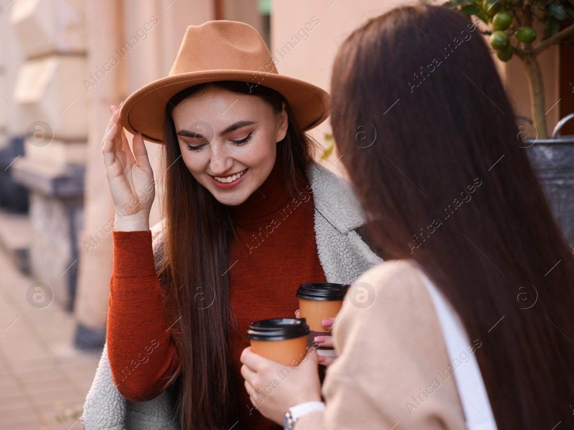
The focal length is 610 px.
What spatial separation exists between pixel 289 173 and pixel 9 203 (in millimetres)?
7598

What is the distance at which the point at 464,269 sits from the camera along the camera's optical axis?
1045 millimetres

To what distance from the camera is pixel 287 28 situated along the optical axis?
3.73 m

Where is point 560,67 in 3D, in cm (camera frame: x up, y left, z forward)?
(62, -114, 258)

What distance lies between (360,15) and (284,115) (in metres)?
1.09

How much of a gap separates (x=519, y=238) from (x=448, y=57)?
356mm

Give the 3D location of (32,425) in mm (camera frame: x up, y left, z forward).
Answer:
(-1289, 1555, 3739)

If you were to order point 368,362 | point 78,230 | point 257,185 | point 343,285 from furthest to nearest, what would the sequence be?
point 78,230
point 257,185
point 343,285
point 368,362

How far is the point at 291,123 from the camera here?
2.22 meters

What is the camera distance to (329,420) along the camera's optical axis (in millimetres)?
1067

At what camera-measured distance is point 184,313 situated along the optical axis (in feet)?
6.57

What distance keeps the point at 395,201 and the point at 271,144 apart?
3.22ft

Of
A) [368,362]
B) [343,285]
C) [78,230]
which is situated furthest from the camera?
[78,230]

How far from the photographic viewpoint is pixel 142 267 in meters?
1.93

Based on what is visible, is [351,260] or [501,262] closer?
[501,262]

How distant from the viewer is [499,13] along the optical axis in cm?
210

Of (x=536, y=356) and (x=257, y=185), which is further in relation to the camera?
(x=257, y=185)

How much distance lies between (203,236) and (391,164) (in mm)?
1127

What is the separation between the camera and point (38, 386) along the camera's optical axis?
4271 mm

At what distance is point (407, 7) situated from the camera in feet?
3.92

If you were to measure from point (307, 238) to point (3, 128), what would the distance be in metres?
7.50

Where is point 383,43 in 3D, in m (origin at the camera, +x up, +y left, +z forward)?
(0.32, -0.18, 1.14)
